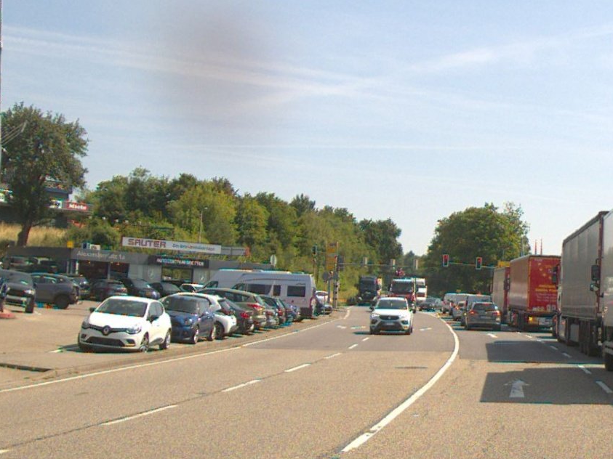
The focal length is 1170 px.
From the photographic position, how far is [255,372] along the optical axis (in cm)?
2652

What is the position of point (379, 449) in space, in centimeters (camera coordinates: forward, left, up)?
(1238, -78, -223)

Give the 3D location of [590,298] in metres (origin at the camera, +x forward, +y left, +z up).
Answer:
(35.04, -8.61, -2.00)

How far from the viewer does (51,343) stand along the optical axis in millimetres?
33655

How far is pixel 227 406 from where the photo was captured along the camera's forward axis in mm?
18074

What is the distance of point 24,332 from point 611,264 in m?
18.6

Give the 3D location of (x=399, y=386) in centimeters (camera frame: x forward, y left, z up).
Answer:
(2201, -175, -282)

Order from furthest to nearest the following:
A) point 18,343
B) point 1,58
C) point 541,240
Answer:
point 541,240 > point 1,58 > point 18,343

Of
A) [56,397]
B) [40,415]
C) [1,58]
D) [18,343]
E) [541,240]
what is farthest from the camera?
[541,240]

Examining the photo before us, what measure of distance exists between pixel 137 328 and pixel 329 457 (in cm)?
2091

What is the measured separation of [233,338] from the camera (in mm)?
41664

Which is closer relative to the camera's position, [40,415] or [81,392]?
[40,415]

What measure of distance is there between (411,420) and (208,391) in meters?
6.76

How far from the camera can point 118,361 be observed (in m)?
27.8

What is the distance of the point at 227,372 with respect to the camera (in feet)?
86.6

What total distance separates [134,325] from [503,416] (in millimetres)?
17421

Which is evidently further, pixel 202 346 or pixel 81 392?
pixel 202 346

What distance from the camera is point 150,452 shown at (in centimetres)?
1223

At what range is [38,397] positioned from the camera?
769 inches

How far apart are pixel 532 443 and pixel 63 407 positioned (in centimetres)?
793

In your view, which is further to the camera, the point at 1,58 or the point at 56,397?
the point at 1,58

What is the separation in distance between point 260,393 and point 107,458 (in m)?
8.64

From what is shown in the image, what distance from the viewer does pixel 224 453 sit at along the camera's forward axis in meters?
12.0
